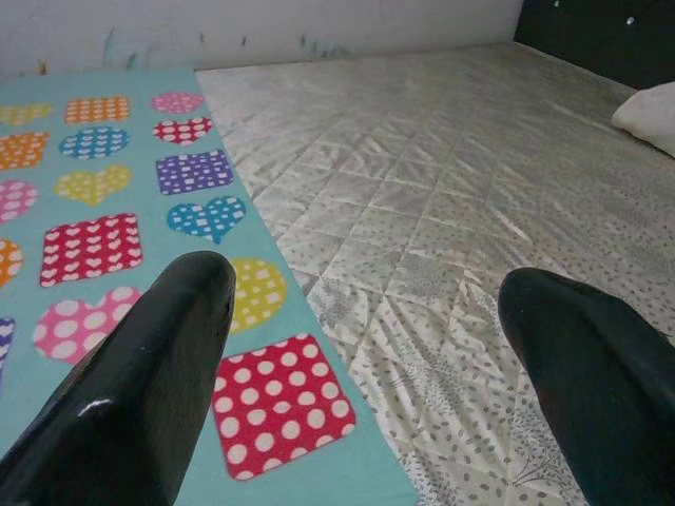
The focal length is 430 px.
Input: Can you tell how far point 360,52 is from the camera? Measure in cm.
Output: 139.2
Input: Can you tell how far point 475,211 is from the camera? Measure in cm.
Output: 74.0
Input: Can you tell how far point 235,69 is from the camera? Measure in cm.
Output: 122.6
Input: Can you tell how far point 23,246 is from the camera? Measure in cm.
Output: 61.2
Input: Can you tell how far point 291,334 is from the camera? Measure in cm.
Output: 51.7
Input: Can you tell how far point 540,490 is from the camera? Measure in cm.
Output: 39.7
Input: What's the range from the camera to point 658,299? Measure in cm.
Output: 59.3
